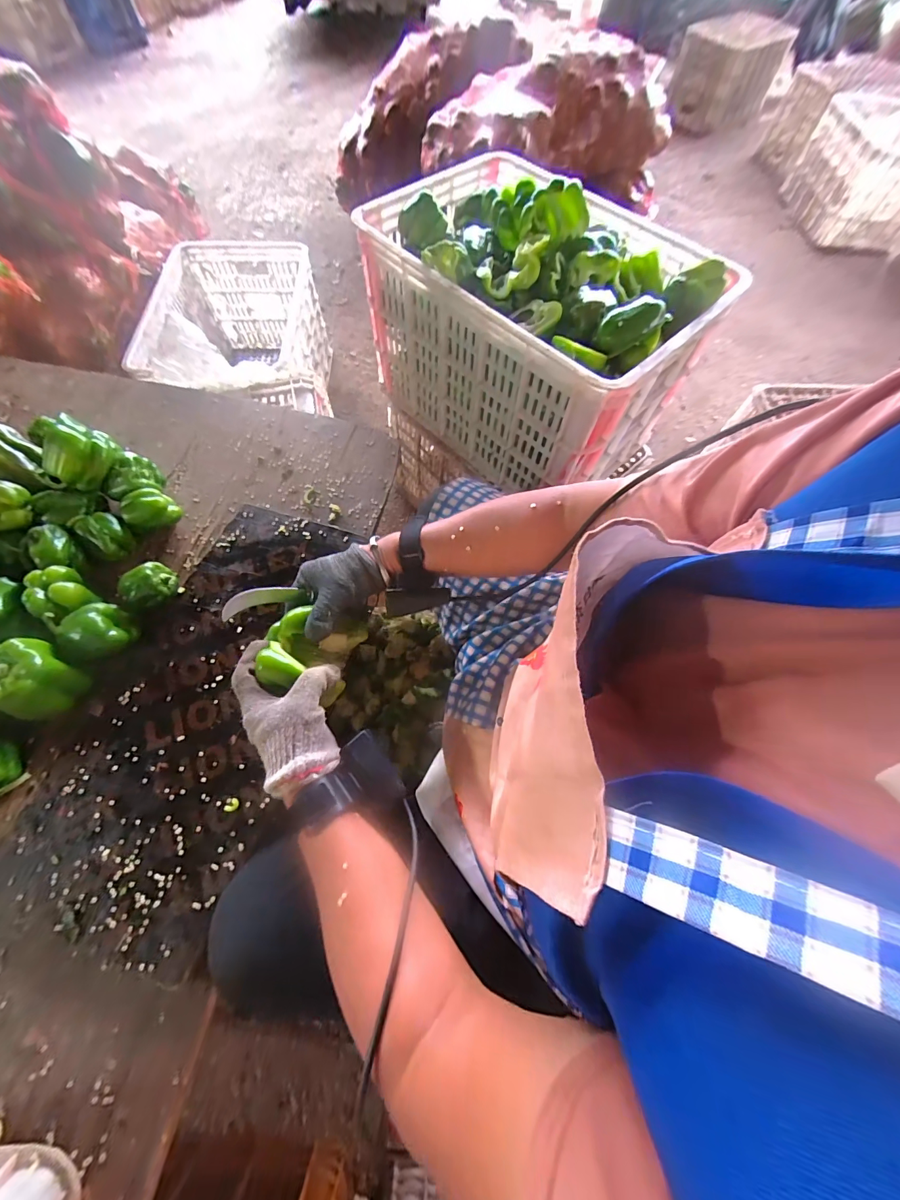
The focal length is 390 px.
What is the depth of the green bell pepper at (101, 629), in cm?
50.1
